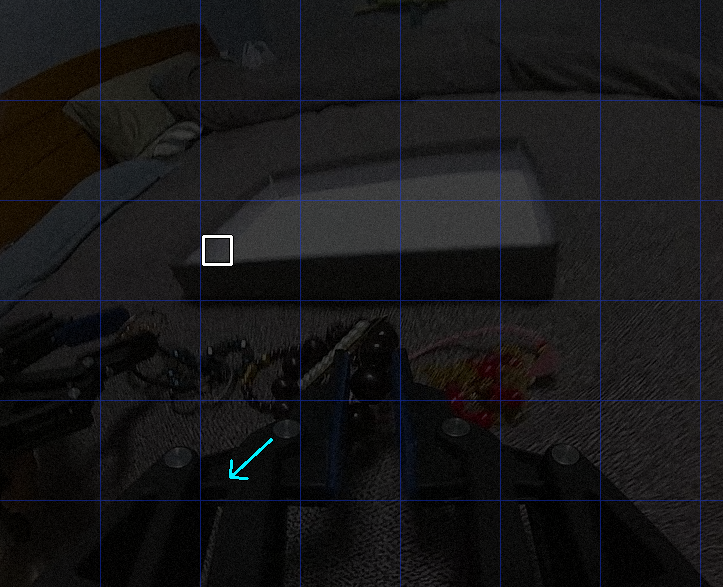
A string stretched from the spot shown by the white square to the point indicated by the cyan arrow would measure 30 cm.
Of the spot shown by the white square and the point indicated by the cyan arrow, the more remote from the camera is the spot shown by the white square.
